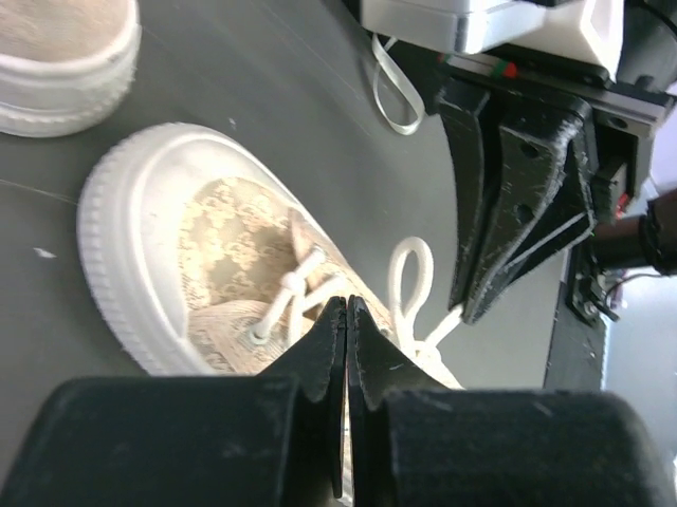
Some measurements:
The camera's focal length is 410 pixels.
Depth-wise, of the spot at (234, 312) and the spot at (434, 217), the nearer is the spot at (234, 312).
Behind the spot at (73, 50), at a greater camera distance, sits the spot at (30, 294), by 2.4 cm.
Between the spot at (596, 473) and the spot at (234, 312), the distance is 14.7 cm.
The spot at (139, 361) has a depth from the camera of 17.9 cm.
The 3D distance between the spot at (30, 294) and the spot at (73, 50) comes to 9.4 cm.
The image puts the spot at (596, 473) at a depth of 2.9 cm.
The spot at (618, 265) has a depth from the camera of 47.8 cm.
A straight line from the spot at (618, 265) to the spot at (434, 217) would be 29.0 cm long.
